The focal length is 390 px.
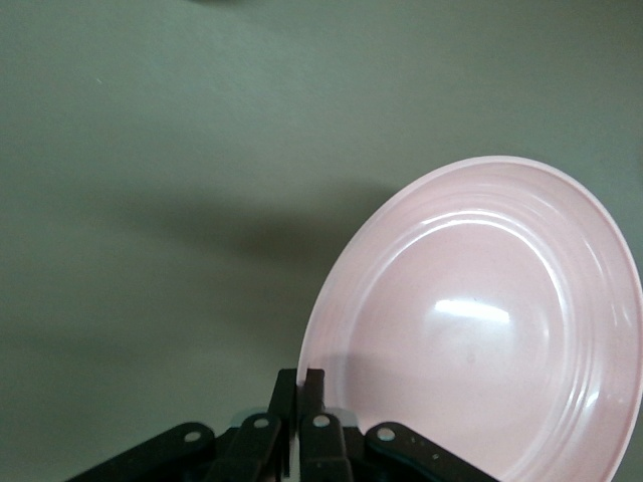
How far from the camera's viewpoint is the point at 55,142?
0.296 meters

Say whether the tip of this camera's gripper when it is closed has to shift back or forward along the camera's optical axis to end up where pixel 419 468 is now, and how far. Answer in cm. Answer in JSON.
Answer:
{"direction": "back", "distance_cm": 6.9}

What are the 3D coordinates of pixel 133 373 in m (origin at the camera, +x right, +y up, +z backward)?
(-0.175, -0.117, -0.353)

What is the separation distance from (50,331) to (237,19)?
301mm

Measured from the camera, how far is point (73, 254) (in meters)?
0.318

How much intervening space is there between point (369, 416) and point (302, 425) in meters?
0.065

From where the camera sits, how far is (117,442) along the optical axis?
0.367m

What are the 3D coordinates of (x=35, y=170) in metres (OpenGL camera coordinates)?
(-0.223, 0.058, -0.298)

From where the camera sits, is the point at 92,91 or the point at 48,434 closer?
the point at 92,91

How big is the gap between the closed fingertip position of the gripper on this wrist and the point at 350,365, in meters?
0.024

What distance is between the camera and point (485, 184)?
16.4 cm

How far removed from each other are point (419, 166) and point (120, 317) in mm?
298

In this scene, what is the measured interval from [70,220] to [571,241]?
13.62 inches

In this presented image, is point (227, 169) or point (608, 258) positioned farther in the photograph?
point (227, 169)

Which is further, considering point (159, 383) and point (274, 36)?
point (159, 383)

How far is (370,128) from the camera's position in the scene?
0.338 m

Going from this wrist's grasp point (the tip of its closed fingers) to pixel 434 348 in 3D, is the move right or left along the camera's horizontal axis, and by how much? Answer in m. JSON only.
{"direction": "right", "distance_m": 0.060}

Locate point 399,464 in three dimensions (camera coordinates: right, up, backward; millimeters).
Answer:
(19, -56, -98)

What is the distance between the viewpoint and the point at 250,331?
36.4 centimetres

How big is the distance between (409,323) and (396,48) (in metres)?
0.253

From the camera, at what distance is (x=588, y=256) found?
18.4 cm

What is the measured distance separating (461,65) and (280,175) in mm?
185

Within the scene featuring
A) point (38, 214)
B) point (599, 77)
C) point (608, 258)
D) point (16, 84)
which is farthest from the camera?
point (599, 77)

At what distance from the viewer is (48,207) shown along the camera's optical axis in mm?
306

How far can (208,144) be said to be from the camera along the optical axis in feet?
1.039

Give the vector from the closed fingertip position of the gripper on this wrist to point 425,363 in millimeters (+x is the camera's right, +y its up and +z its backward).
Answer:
(56, 9, -11)

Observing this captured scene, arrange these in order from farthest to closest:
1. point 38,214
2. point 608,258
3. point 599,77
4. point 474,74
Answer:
point 599,77, point 474,74, point 38,214, point 608,258
